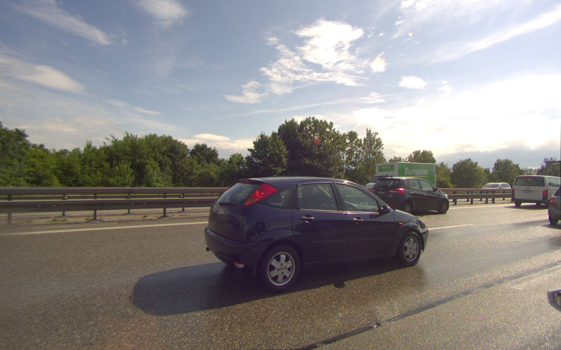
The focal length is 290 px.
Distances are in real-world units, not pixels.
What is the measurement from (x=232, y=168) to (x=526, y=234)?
120 ft

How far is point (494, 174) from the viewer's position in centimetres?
7743

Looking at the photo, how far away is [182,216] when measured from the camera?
3.91 metres

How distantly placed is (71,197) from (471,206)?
18813mm

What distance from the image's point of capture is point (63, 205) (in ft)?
27.4

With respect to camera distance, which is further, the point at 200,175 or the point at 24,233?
the point at 200,175

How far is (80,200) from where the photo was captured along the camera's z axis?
8583mm

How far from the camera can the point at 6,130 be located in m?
45.9

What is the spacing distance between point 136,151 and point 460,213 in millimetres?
53161

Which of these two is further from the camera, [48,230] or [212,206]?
[48,230]

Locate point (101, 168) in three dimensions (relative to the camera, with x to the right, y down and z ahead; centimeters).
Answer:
(-2897, -135, 4600)

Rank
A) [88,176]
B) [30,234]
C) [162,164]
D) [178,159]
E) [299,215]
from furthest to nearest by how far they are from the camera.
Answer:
[178,159] > [162,164] > [88,176] > [30,234] > [299,215]

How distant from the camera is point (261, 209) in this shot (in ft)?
12.1

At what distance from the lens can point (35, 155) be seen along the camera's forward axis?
57.9m

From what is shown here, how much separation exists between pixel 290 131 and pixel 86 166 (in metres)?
33.1

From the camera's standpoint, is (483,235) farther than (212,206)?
Yes

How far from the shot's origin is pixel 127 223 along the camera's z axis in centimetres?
815

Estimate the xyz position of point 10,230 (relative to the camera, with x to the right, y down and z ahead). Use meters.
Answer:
(-6.47, 1.22, 6.85)

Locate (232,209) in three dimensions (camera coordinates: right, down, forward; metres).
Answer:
(-0.62, 0.38, 3.50)

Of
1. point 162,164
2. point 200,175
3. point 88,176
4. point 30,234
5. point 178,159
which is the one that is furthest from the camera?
point 178,159

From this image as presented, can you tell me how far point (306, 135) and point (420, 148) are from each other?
35227 millimetres

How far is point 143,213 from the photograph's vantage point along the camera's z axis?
33.7 ft

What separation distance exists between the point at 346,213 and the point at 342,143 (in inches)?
1722
